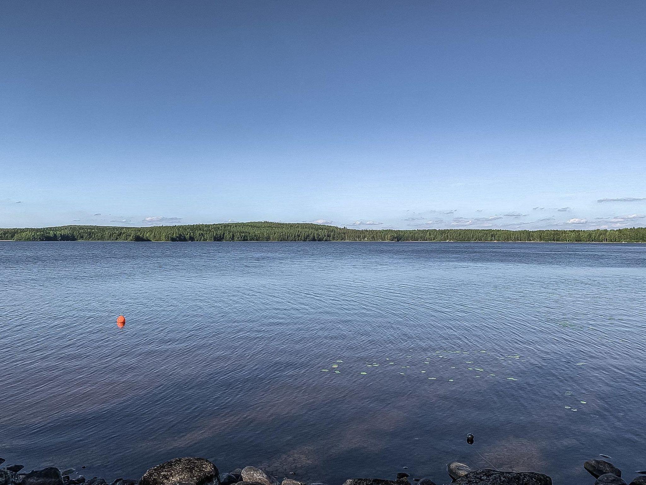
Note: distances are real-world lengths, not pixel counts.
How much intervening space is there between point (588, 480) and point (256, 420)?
23.6 feet

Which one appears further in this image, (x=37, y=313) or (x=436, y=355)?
(x=37, y=313)

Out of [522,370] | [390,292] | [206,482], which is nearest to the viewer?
[206,482]

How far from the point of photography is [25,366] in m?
14.3

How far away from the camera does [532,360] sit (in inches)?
602

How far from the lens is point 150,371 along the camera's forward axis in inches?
555

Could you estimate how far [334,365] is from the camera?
1481 cm

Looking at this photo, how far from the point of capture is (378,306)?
2736 centimetres

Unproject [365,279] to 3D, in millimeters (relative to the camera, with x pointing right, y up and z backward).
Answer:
(4529, -3960, -44188)

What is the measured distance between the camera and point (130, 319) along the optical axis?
915 inches

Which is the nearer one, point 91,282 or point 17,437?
point 17,437

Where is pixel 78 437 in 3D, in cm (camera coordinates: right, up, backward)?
(-557, -444, -952)

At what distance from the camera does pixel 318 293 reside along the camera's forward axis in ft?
111

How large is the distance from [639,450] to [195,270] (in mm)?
52550

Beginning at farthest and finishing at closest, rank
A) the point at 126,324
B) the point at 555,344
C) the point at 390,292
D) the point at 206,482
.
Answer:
the point at 390,292
the point at 126,324
the point at 555,344
the point at 206,482

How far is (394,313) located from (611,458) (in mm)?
16088

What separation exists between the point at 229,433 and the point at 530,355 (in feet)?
38.9

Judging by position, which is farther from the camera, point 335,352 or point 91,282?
point 91,282

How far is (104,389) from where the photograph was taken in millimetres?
12320

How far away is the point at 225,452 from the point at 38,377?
8.05 metres

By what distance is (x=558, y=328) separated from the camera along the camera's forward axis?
20.7 meters

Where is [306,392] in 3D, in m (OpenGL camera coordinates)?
(-0.48, -4.39, -12.21)

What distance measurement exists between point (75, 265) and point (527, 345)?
213 ft
